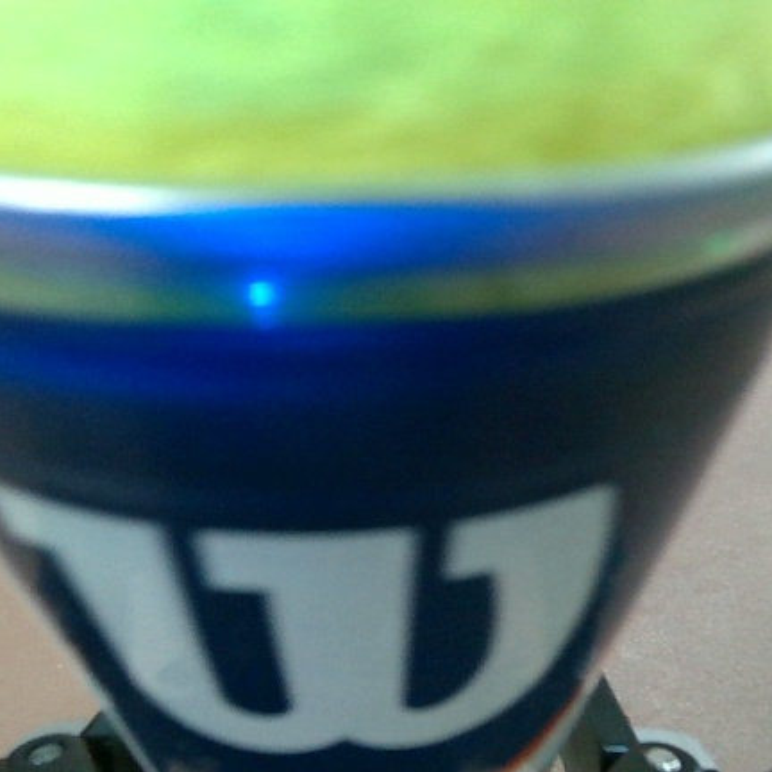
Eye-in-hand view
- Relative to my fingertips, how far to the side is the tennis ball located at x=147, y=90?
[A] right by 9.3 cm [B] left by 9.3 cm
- B
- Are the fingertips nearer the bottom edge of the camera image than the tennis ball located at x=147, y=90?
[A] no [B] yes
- B
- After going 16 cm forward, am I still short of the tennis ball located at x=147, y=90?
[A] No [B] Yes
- A
